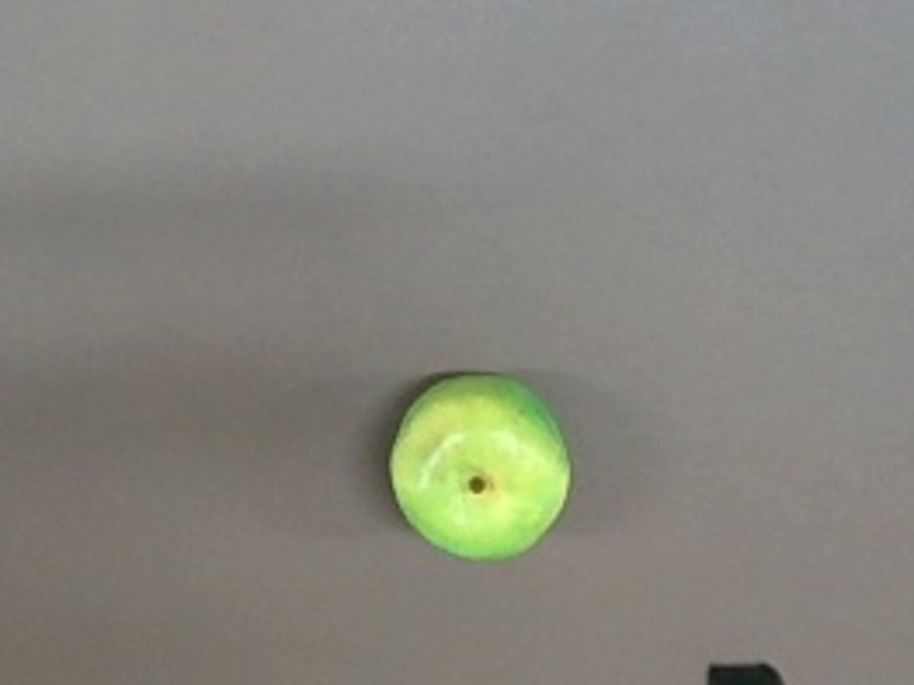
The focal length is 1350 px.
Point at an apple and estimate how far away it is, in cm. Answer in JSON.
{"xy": [481, 460], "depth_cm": 58.8}
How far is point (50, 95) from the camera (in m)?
0.63
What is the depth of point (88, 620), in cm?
67.5
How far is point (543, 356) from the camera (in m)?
0.65
